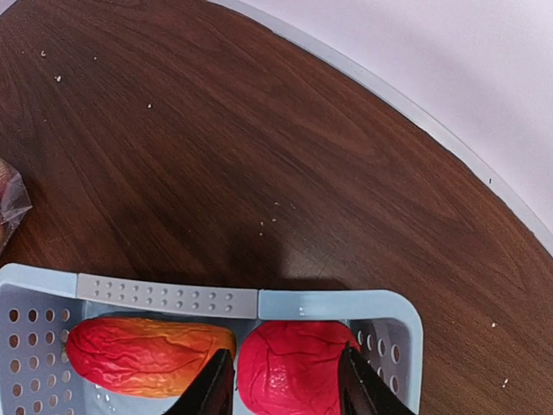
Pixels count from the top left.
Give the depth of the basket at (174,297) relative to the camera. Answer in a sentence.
Its depth is about 102 millimeters.
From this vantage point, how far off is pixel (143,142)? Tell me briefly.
Somewhere near 213 millimeters.
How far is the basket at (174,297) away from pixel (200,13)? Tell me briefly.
Approximately 291 millimeters.
